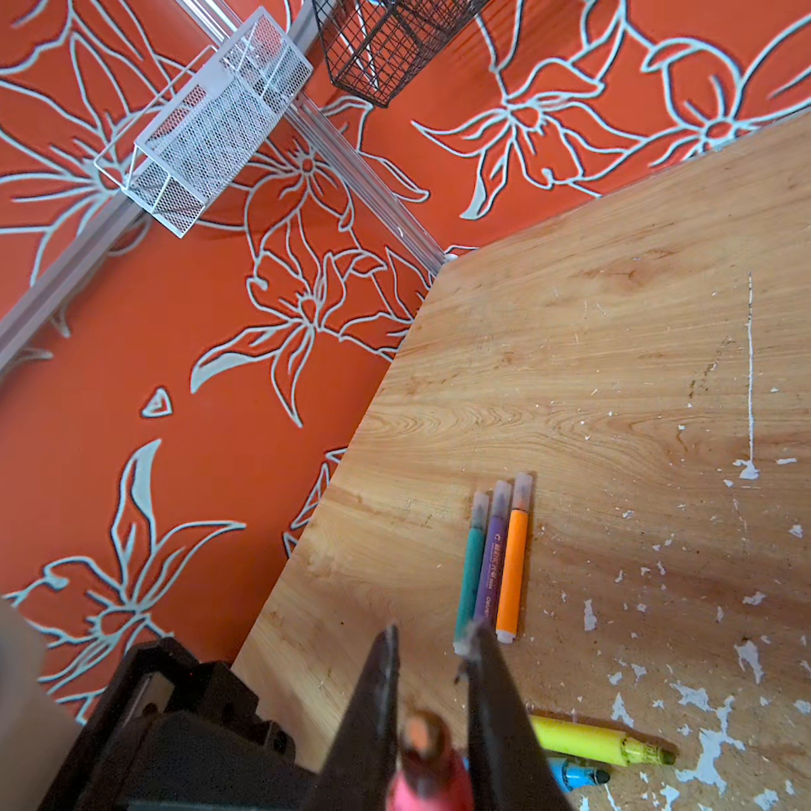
Q1. For someone standing behind the camera and looking the same way, is the yellow pen at (x=600, y=745) to their right or left?
A1. Right.

Q2. If the robot kept only the left half of the image, would the blue pen at (x=573, y=775) still be visible?
A2. No.

Q3. Gripper's trailing side when heading for the blue pen at (x=573, y=775), camera view: right or left?
A3. Left.

Q4. Relative to the yellow pen at (x=600, y=745), does the gripper go away from or toward it when sliding slightly left in the camera's view?
A4. Away from.

Q5. Reading the image from its top edge downward, does the yellow pen at (x=600, y=745) come before the translucent pen cap at (x=524, y=485)?
A5. No.

